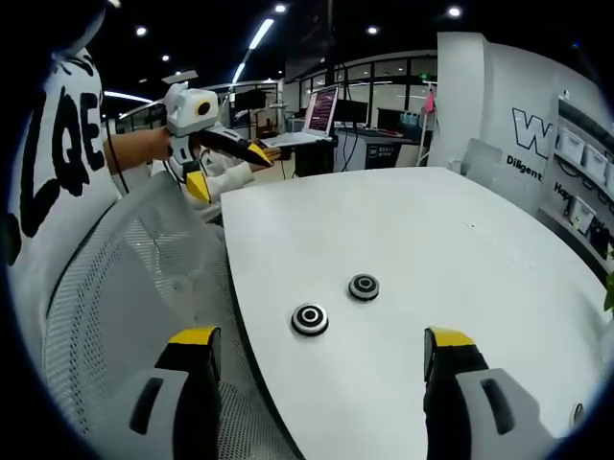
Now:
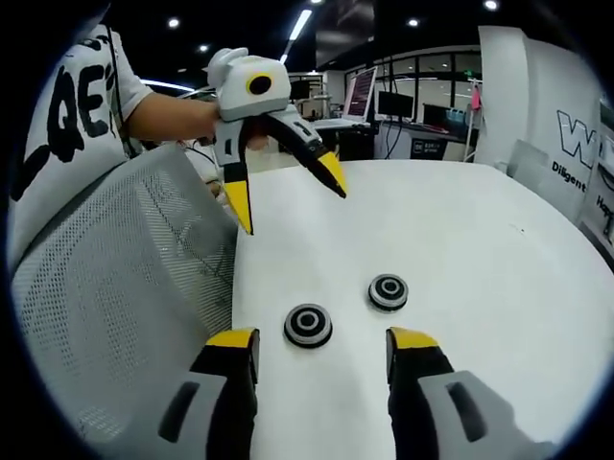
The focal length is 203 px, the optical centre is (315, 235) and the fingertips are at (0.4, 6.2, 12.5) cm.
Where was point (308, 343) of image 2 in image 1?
[312, 332]
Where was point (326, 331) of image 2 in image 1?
[324, 321]
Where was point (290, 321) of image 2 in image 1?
[296, 316]
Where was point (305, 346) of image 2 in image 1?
[309, 334]
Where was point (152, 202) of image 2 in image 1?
[157, 232]
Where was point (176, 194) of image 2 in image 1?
[173, 221]
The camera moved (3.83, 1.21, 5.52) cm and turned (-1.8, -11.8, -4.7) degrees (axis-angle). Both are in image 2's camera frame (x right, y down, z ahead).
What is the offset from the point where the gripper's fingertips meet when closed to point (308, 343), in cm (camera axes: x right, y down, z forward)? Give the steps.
Match in image 1: (312, 332)
Lens distortion: small
With the camera's turn undone = (312, 332) rotated by (1.8, 11.8, 4.7) degrees = (346, 327)
Parallax in x = 346 - 308 = 38 px
Pixels from centre = 346 - 315 = 31 px
Depth = (focal length × move right - pixels from centre × move ahead) / parallax = (203 × 3.83 - 31 × 5.52) / 38 = (777.49 - 171.12) / 38 = 606.37 / 38 = 16.0 cm
Right of the camera ≈ -0.7 cm
Down from the camera ≈ 9.5 cm
From the fingertips = (right, down, depth) - fingertips = (-0.7, 9.5, 16.0) - (0.4, 6.2, 12.5) = (-1.1, 3.3, 3.5) cm
Would closing now pinch that exact spot? no
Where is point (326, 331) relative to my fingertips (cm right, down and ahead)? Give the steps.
Match in image 1: (324, 321)
Lens distortion: small
With the camera's turn undone = (324, 321) rotated by (1.8, 11.8, 4.7) degrees = (359, 318)
Parallax in x = 359 - 326 = 33 px
Pixels from centre = 359 - 315 = 44 px
Depth = (focal length × move right - pixels from centre × move ahead) / parallax = (203 × 3.83 - 44 × 5.52) / 33 = (777.49 - 242.88) / 33 = 534.61 / 33 = 16.2 cm
Right of the camera ≈ 0.9 cm
Down from the camera ≈ 8.3 cm
From the fingertips = (right, down, depth) - fingertips = (0.9, 8.3, 16.2) - (0.4, 6.2, 12.5) = (0.5, 2.1, 3.7) cm
Would closing now pinch that exact spot? no
